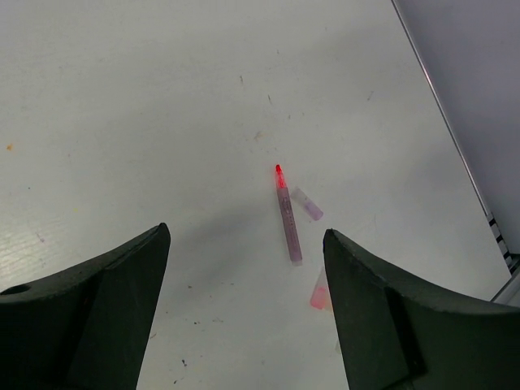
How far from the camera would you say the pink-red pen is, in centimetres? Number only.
33.1

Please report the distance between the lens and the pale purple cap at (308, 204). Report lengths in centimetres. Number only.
34.6

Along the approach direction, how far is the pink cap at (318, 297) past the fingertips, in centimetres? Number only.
5.1

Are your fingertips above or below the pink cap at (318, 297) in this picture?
above

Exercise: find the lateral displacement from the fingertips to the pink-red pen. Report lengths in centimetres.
right by 3.4

